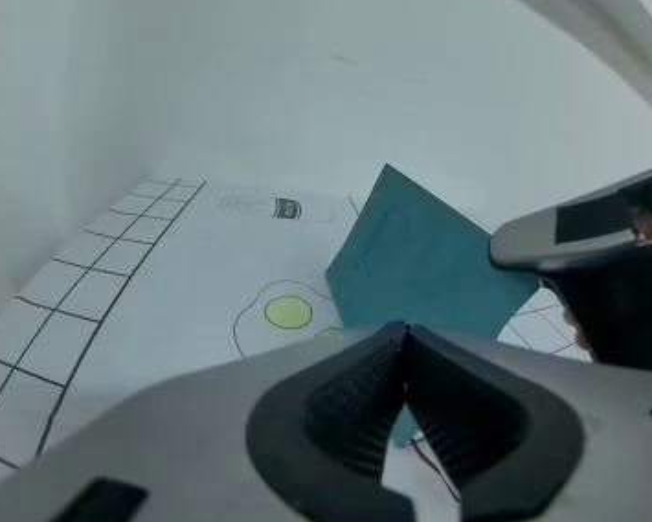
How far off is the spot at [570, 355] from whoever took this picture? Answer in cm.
24.1

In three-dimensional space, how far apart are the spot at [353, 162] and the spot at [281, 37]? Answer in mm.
285

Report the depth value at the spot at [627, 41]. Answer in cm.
37.9

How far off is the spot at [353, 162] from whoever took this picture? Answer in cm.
55.7

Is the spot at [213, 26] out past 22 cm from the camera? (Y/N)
Y

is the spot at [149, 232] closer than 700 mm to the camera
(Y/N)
Y

